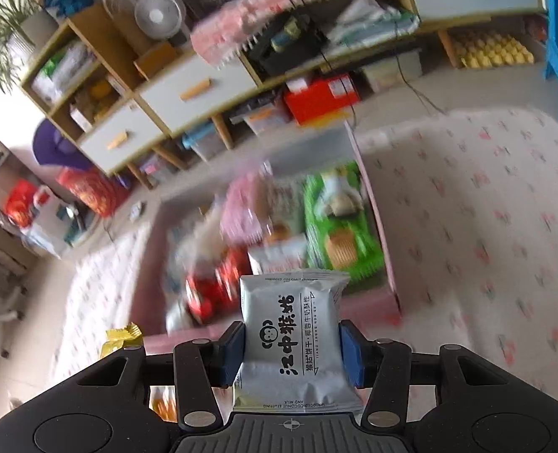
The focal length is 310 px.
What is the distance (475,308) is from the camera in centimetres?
18.4

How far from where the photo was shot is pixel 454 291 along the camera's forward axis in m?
0.200

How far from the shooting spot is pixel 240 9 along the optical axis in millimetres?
775

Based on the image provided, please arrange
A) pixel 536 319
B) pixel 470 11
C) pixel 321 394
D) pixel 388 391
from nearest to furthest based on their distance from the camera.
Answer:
pixel 388 391
pixel 321 394
pixel 536 319
pixel 470 11

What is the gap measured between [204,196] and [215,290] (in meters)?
0.151

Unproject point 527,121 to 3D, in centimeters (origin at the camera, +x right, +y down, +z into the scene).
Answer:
(26.9, -12.4, 24.9)

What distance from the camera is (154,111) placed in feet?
3.258

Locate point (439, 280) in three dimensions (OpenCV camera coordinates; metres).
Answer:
(0.121, 0.039, 0.211)

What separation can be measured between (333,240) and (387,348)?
0.147 meters

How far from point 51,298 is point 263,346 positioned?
6.052ft

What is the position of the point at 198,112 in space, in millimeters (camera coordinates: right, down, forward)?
(-279, -397, 1008)

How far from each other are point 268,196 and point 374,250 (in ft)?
0.401

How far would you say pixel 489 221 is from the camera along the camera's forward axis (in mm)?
216

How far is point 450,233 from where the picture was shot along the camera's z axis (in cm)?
22.8

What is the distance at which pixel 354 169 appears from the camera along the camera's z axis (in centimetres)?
27.2

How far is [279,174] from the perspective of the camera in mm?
355

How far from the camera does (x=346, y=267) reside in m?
0.223

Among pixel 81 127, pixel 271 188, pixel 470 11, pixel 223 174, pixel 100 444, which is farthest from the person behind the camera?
pixel 81 127

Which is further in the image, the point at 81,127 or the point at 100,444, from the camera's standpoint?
the point at 81,127

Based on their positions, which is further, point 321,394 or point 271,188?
point 271,188

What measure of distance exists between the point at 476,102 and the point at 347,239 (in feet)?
2.669

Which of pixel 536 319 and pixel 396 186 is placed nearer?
pixel 536 319

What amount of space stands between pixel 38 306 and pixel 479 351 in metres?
2.114
